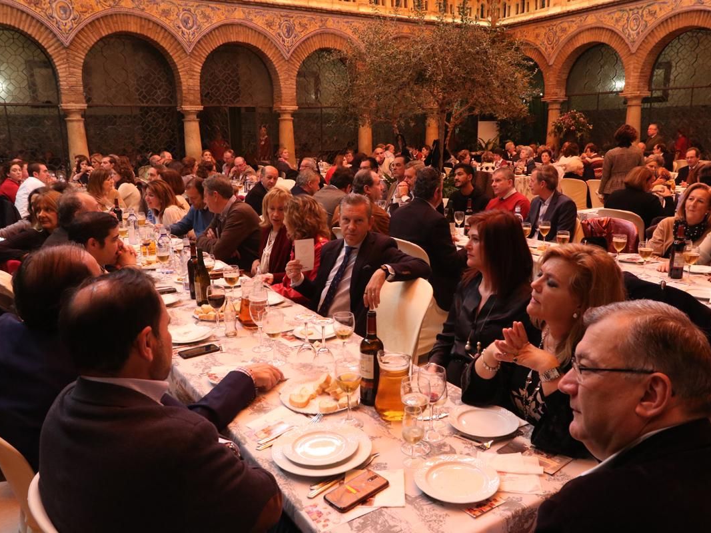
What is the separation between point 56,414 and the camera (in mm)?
1431

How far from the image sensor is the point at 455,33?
619 cm

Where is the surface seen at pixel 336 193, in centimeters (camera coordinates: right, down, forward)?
(-20, -76, 599)

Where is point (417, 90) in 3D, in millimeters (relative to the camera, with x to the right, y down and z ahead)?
(712, -2024, 6596)

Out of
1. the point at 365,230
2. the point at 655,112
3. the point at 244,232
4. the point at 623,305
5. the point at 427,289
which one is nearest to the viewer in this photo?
the point at 623,305

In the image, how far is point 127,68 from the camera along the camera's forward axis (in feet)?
39.5

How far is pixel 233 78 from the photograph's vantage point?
43.2 feet

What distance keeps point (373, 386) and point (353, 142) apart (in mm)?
13474

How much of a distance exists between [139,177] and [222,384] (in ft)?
33.1

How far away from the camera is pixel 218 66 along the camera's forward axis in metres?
13.0

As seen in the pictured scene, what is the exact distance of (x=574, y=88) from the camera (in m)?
15.1

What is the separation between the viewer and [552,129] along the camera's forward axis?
570 inches

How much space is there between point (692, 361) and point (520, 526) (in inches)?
24.9

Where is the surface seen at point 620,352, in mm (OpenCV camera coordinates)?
(543, 177, 1174)

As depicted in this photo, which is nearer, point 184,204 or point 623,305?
point 623,305

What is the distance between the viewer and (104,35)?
11291 mm

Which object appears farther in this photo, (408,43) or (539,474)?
(408,43)

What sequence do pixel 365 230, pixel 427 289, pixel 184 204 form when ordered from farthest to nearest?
pixel 184 204 → pixel 365 230 → pixel 427 289

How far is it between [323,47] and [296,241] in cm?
1114

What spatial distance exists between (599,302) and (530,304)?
0.75 feet

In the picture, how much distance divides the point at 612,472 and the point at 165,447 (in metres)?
0.95

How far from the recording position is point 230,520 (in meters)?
1.38

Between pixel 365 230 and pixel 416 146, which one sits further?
pixel 416 146
